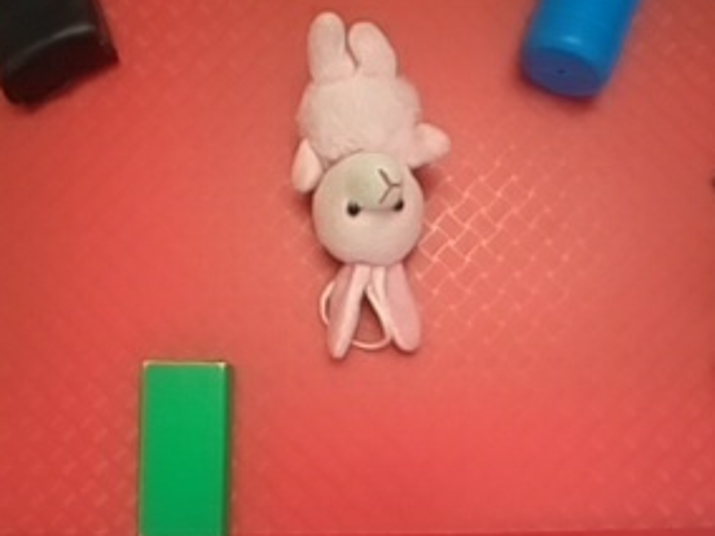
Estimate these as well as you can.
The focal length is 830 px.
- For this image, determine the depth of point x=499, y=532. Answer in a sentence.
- Measured from the camera, point x=499, y=532 is 28.0 centimetres away.
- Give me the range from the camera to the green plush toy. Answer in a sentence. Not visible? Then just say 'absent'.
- absent
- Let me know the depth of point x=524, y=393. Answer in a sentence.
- Seen from the camera, point x=524, y=393 lies at a depth of 28.8 centimetres.
